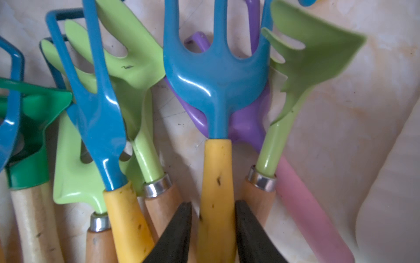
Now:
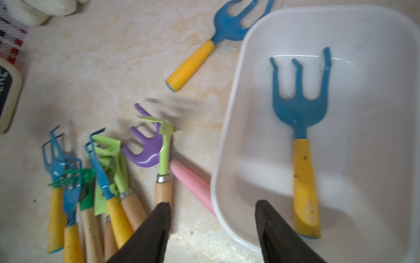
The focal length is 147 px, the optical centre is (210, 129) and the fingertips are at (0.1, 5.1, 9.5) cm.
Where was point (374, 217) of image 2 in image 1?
out of view
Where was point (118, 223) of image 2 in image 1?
[136, 245]
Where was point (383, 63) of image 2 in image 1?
out of view
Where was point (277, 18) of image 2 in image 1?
out of view
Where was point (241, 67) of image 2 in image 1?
out of view
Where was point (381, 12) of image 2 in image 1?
out of view
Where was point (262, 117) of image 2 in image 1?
out of view
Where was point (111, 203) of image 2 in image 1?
[119, 199]
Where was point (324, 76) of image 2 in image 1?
out of view
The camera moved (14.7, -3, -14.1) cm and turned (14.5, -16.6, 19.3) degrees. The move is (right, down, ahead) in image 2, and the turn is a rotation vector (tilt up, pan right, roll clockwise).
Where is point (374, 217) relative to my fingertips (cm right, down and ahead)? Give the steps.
Match in image 1: out of view, so can't triangulate
Estimated depth ~ 14.7 cm
Right of the camera ~ 16.4 cm
Down from the camera ~ 8.3 cm
Offset = (right, down, depth) - fingertips = (16.4, 8.3, 14.7) - (0.1, 5.1, 9.5) = (16.3, 3.2, 5.2) cm
Between the fingers? no
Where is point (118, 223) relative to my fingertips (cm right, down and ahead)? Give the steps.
Match in image 1: (136, 245)
Lens distortion: small
With the camera's turn undone = (136, 245) rotated by (-14.5, 16.6, -19.3) degrees = (226, 326)
Disparity in x = 226 - 118 = 108 px
Pixels from centre = 226 - 210 = 16 px
Depth = (focal length * move right - pixels from centre * move ahead) / disparity = (147 * 14.7 - 16 * (-14.1)) / 108 = (2160.9 - (-225.6)) / 108 = 2386.5 / 108 = 22.1 cm
Right of the camera ~ -13.9 cm
Down from the camera ~ 13.2 cm
Offset = (right, down, depth) - fingertips = (-13.9, 13.2, 22.1) - (0.1, 5.1, 9.5) = (-14.0, 8.1, 12.6) cm
Between the fingers? no
